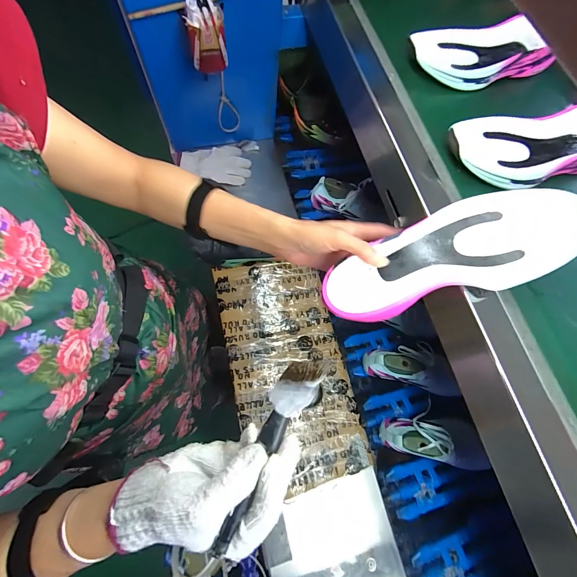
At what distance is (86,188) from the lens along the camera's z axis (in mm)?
333

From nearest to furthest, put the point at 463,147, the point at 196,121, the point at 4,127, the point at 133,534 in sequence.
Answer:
the point at 4,127
the point at 133,534
the point at 463,147
the point at 196,121

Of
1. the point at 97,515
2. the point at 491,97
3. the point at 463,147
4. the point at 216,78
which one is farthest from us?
the point at 216,78

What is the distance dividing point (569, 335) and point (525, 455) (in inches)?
19.10

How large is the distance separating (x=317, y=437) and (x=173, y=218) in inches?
19.59

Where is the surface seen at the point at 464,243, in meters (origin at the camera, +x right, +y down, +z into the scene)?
(0.187, -0.049, 0.325)

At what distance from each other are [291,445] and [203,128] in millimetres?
792

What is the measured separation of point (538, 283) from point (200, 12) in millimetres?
648

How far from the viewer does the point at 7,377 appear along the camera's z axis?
199 millimetres

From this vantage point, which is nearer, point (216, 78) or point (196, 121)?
point (216, 78)

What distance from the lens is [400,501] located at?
2.084 feet

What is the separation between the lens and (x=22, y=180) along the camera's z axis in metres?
0.207

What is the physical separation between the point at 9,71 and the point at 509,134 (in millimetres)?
519

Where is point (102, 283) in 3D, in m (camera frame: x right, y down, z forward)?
(-0.164, -0.005, 0.266)

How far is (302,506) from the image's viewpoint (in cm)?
119.8

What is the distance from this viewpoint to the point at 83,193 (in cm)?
34.1

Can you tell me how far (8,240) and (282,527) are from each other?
624mm

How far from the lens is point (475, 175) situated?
1.216 ft

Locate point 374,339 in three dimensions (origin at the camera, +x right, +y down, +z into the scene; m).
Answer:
(0.203, 0.119, 0.727)

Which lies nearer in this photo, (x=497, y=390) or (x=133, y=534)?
(x=133, y=534)

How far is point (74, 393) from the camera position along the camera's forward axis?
10.19 inches

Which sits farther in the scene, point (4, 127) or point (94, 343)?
point (94, 343)

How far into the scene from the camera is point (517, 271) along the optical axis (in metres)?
0.305
